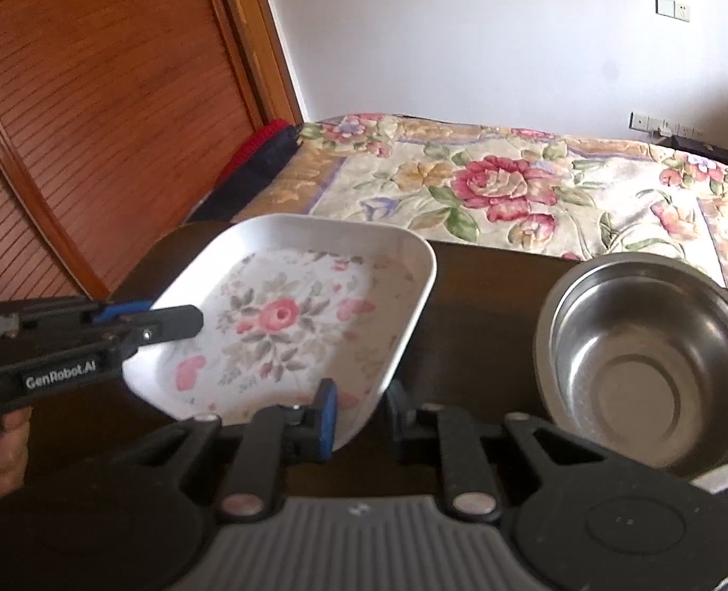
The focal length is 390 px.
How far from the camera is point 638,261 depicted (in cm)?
15.8

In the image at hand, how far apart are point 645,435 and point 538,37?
1740 millimetres

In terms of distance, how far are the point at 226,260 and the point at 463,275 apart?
13.6cm

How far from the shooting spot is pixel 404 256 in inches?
7.12

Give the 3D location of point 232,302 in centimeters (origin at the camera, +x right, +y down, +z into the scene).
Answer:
(-6.6, 0.3, 18.9)

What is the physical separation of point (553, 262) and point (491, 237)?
1.830 ft

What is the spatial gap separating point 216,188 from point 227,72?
13.05 inches

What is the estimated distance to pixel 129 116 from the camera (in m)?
0.678

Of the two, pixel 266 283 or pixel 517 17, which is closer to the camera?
pixel 266 283

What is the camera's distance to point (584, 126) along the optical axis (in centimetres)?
148.6

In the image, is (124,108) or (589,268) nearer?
(589,268)

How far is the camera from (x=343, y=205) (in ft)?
2.876

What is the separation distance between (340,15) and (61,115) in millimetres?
1494

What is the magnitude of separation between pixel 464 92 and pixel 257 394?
1860 mm

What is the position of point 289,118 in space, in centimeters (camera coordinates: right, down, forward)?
(-38.9, -93.4, 189.8)

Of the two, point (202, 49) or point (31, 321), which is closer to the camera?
point (31, 321)

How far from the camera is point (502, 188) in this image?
2.786 ft

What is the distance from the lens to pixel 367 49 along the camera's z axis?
1.644 metres

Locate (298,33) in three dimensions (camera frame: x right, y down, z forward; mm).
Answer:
(-336, -1345, 1672)

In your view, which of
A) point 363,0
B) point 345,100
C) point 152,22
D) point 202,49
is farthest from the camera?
point 345,100

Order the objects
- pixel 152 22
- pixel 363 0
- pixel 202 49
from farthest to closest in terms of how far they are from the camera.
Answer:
1. pixel 363 0
2. pixel 202 49
3. pixel 152 22

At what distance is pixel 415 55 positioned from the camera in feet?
5.179

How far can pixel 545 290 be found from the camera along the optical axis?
21.0cm
